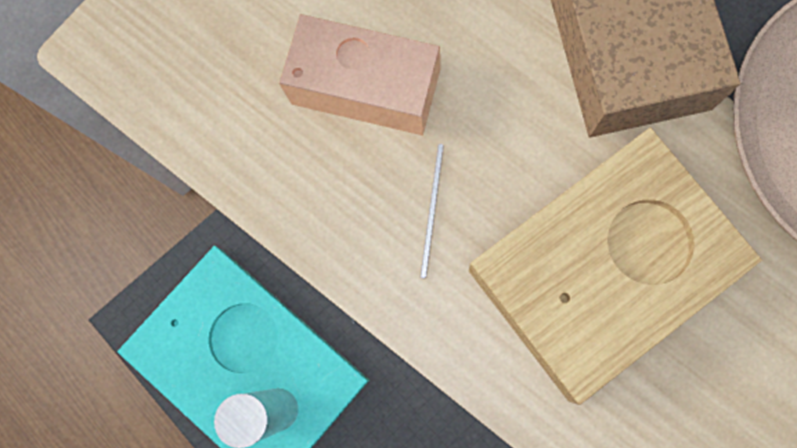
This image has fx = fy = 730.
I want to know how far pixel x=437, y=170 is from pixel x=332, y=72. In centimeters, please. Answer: 7.6
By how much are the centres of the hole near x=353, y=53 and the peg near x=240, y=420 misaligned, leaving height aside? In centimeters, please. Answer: 18.6
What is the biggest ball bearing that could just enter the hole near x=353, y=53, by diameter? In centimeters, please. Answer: 1.8
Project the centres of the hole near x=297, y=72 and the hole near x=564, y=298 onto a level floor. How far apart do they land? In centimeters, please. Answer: 17.9
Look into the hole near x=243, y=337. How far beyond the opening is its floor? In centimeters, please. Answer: 0.6
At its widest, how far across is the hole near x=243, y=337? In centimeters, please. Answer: 3.6
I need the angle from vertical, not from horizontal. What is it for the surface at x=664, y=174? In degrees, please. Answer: 90
